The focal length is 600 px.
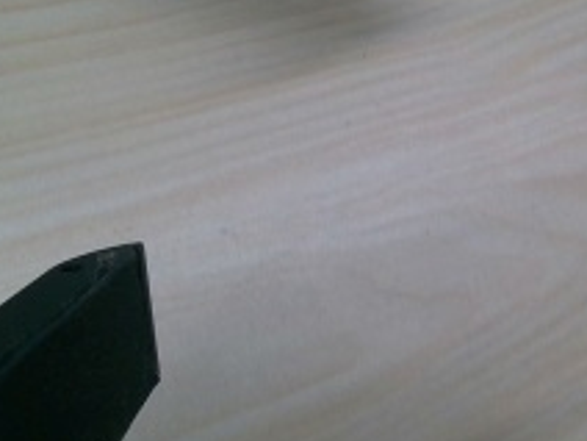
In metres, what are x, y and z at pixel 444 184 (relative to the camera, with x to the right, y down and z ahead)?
(0.043, -0.010, 0.165)

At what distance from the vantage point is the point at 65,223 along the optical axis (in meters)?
0.162

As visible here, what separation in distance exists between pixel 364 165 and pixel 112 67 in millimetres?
80

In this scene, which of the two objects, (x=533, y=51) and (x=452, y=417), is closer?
(x=452, y=417)

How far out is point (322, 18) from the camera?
19.6 cm

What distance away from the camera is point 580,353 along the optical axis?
0.460 feet

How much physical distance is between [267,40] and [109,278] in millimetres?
127

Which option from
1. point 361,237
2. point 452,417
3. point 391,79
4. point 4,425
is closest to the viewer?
point 4,425

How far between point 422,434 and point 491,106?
0.100 metres

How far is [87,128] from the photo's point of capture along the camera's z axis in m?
0.176

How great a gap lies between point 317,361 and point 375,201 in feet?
0.154

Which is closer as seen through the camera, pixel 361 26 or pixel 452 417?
pixel 452 417

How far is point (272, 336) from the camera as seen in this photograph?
0.146 meters

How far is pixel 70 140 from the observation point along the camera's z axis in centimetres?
17.4

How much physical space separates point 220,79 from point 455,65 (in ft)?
0.238

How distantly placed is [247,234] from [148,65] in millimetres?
64

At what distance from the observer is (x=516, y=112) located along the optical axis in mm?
177

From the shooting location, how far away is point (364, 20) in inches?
7.71

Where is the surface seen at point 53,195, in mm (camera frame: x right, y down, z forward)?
(-60, -6, 166)

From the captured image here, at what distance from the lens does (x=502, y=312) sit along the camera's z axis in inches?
5.76

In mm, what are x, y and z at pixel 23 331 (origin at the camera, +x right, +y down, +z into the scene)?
(-29, 12, 71)

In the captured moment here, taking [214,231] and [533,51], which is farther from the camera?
[533,51]

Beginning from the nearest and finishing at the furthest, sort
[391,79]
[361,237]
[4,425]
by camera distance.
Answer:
[4,425] < [361,237] < [391,79]
